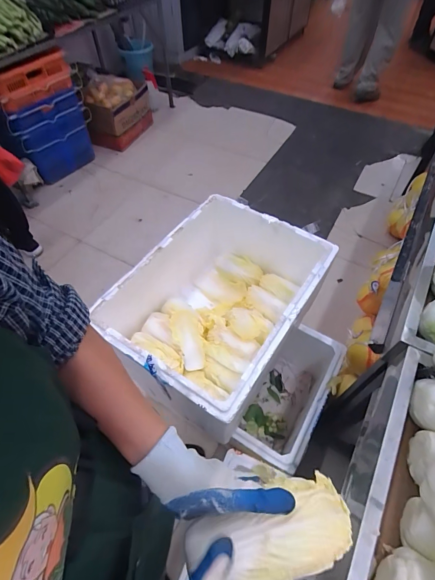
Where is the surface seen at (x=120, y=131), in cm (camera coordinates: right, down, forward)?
(-63.1, -103.4, 208.0)

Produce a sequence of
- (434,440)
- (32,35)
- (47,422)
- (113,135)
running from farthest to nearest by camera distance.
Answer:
(113,135) → (32,35) → (434,440) → (47,422)

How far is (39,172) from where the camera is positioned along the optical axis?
1862 mm

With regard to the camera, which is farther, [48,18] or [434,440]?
[48,18]

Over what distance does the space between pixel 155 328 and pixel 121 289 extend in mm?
190

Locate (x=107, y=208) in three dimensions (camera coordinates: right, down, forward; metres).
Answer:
(-0.648, -0.484, 1.882)

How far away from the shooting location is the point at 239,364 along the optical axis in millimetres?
915

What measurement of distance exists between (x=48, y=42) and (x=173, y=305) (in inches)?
55.76

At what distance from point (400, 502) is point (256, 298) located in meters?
0.649

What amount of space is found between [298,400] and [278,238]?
64.7 centimetres

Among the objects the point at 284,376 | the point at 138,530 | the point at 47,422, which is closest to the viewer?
the point at 47,422

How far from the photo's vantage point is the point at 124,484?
359mm

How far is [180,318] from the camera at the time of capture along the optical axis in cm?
94.4

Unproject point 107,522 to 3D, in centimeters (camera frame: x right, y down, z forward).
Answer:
(-11.1, 23.5, 32.1)

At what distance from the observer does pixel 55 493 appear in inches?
7.90

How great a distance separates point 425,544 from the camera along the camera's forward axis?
1.438 feet

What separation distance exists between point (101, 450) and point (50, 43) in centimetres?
183.0

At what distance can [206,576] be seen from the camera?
272 mm

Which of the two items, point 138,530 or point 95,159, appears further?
point 95,159

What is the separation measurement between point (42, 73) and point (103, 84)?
0.452 m

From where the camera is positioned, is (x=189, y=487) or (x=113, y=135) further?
(x=113, y=135)

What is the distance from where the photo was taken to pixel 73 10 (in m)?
1.520

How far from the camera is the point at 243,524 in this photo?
0.325 metres
